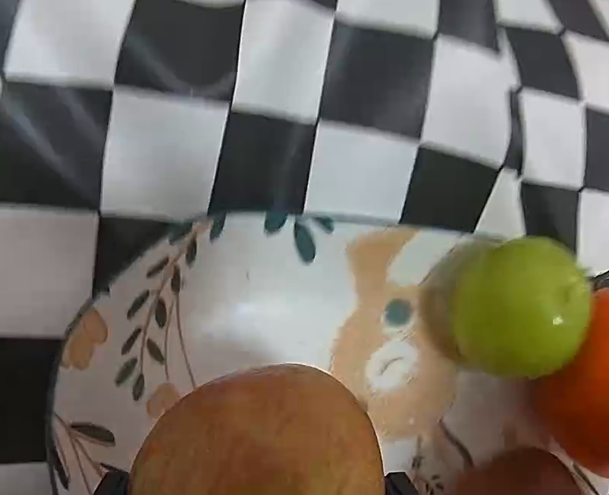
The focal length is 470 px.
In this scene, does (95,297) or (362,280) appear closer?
(95,297)

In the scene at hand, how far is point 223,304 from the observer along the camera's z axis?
0.165 m

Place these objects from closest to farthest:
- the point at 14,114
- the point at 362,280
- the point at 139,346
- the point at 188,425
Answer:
the point at 188,425 → the point at 14,114 → the point at 139,346 → the point at 362,280

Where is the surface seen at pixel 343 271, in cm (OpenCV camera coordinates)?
(1.5, 0.9, 18.0)

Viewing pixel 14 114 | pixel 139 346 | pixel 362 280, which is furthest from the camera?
pixel 362 280

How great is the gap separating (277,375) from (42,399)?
0.278 ft

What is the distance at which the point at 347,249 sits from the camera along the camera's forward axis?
0.586 ft

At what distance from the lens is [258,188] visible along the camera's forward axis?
16.3cm

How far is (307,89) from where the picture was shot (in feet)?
0.535

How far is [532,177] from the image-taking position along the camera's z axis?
20.5 cm

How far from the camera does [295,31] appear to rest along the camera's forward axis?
0.156 meters

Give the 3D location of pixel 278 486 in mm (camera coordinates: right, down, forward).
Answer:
(-4, 47, 83)

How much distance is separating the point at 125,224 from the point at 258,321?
0.059m

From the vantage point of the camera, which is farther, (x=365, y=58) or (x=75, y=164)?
(x=365, y=58)

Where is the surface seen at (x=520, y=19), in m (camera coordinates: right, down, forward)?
(0.114, -0.126, 0.207)

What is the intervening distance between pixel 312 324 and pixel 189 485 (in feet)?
0.320

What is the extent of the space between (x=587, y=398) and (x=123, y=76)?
210 mm

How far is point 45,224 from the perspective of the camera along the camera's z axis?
13.7cm

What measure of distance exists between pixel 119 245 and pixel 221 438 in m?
0.083

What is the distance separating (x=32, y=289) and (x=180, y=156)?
0.066m

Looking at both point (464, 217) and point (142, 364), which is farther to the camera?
point (464, 217)

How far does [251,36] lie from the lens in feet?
0.491

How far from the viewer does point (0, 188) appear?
12.9 cm
